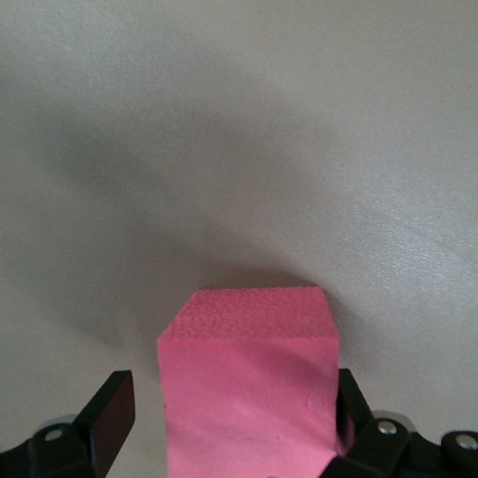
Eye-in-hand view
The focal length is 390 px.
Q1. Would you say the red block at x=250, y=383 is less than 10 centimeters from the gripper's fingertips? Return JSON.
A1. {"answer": true}

